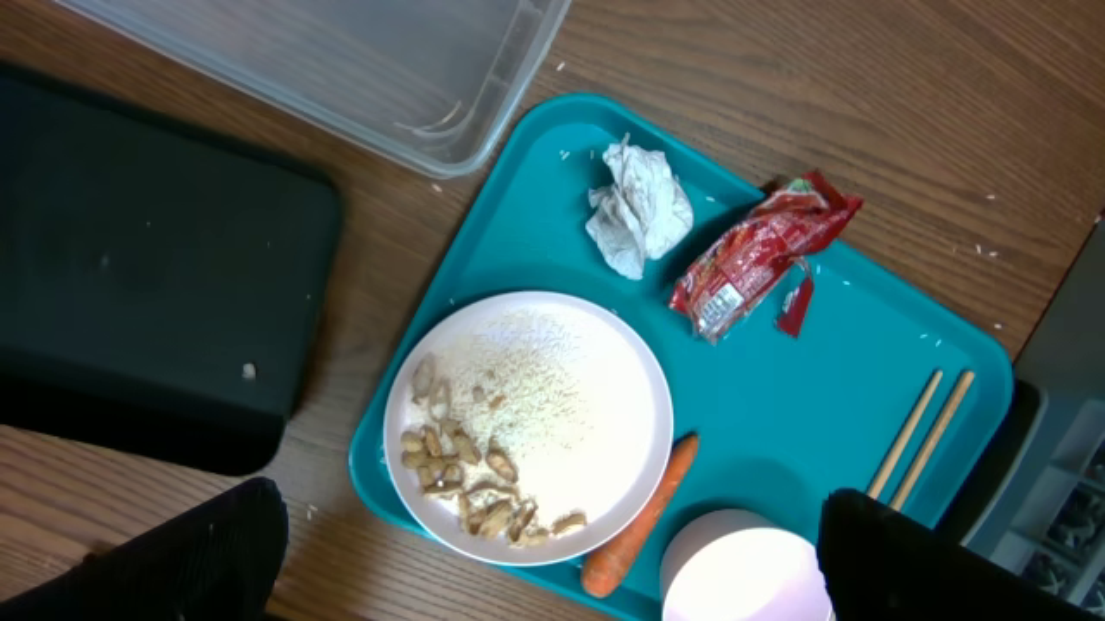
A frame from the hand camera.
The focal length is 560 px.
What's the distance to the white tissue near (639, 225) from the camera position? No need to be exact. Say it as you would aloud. Three hundred twenty-eight millimetres.
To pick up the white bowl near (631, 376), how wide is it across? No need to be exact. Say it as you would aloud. One hundred eighty-seven millimetres.
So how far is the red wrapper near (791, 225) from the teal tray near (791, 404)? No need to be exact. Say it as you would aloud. One hundred thirty-two millimetres.
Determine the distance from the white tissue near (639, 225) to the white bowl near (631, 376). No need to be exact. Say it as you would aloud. One hundred three millimetres.
